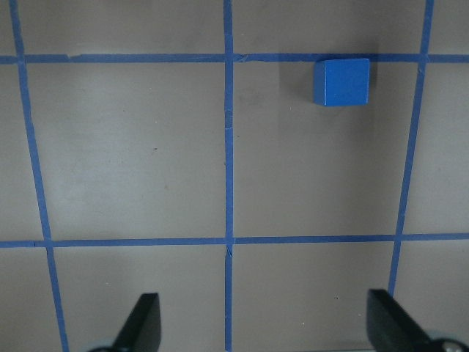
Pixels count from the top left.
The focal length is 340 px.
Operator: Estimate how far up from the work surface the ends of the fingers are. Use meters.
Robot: 0.293 meters.
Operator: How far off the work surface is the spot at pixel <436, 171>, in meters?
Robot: 0.000 meters.
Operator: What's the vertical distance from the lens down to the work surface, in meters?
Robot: 0.431 meters.
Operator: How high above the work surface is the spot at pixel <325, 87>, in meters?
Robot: 0.048 meters.
